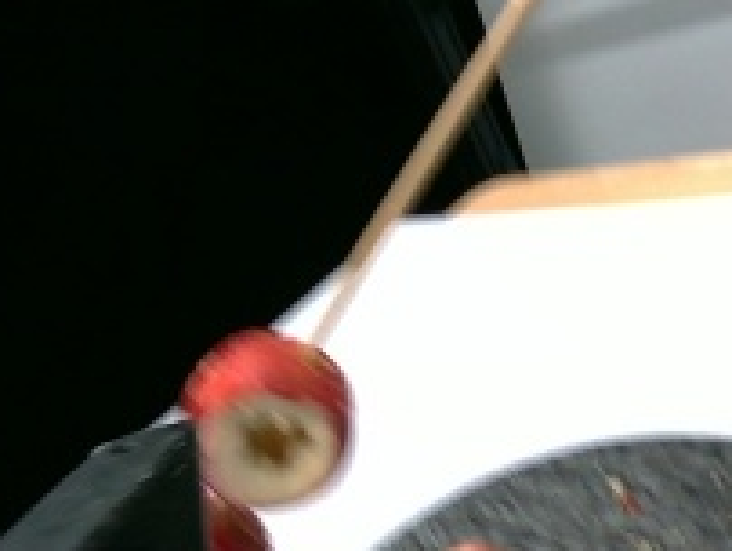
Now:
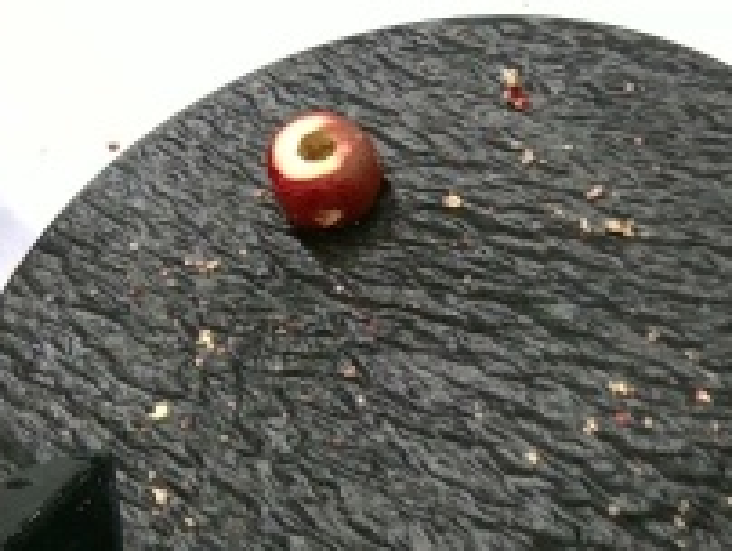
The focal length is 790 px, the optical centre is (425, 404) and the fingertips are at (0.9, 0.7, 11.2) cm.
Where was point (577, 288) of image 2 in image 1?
out of view
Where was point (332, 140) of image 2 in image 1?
out of view
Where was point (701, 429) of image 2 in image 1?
out of view
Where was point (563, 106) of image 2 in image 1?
[665, 501]
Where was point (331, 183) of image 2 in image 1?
out of view
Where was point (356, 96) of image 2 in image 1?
[498, 522]
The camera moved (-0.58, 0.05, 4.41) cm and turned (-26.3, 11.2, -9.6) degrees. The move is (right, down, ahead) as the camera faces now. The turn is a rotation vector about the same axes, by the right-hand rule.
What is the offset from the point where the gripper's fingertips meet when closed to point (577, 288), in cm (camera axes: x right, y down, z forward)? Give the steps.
In image 1: out of view, so can't triangulate
Depth ≈ 18.0 cm
Right of the camera = (x - centre x) · depth / focal length = (577 - 425) · 18.0 / 790 = 3.5 cm
Down from the camera = (y - centre y) · depth / focal length = (288 - 404) · 18.0 / 790 = -2.6 cm
From the fingertips = (right, down, depth) - fingertips = (3.5, -2.6, 18.0) - (0.9, 0.7, 11.2) = (2.6, -3.3, 6.8) cm
Between the fingers? no
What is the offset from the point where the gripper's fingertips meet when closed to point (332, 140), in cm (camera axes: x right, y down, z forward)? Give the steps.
In image 1: out of view, so can't triangulate
Depth ≈ 19.7 cm
Right of the camera = (x - centre x) · depth / focal length = (332 - 425) · 19.7 / 790 = -2.3 cm
Down from the camera = (y - centre y) · depth / focal length = (140 - 404) · 19.7 / 790 = -6.6 cm
From the fingertips = (right, down, depth) - fingertips = (-2.3, -6.6, 19.7) - (0.9, 0.7, 11.2) = (-3.2, -7.3, 8.5) cm
Between the fingers? no
